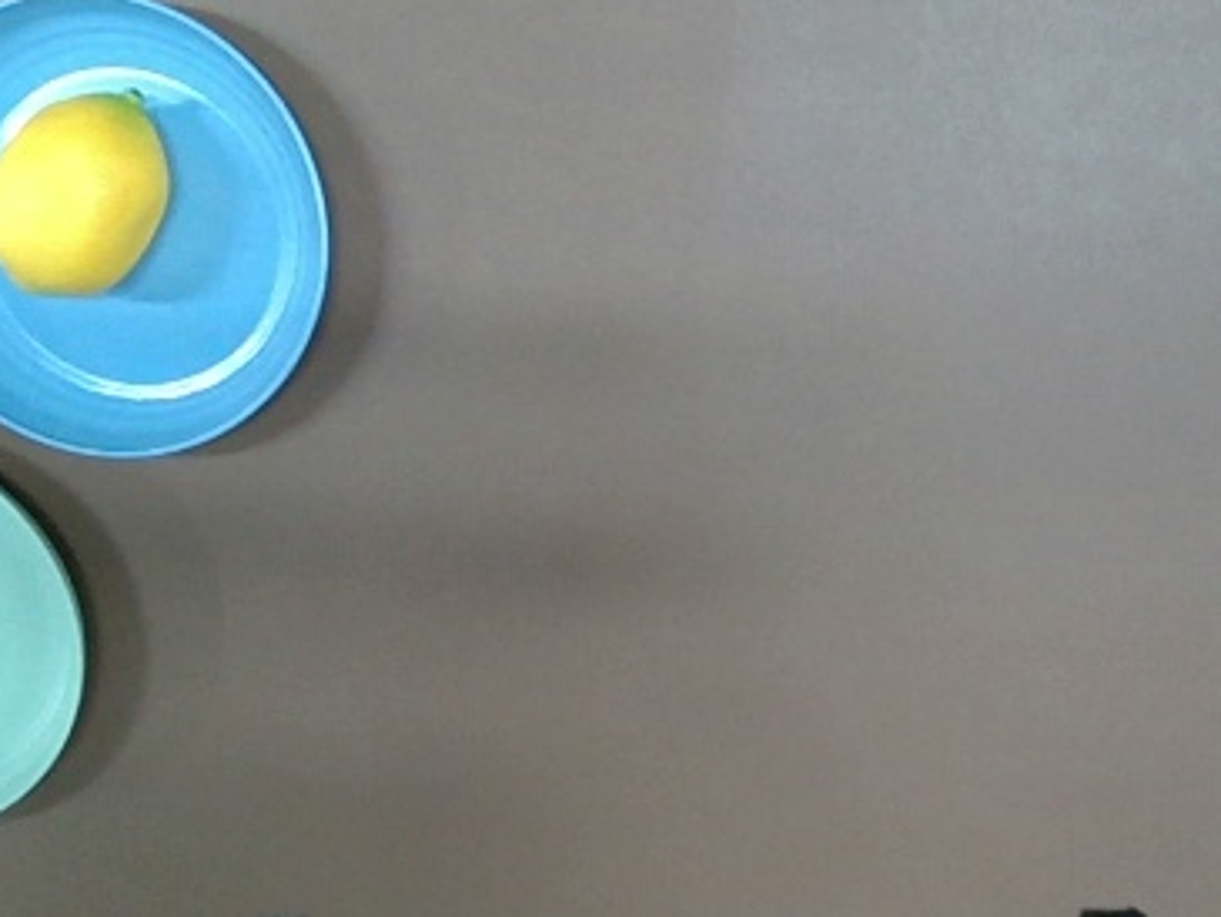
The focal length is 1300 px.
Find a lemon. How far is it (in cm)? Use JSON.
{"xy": [78, 189], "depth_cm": 52.3}
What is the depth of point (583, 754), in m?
0.623
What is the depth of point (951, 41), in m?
0.551
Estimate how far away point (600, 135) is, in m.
0.565
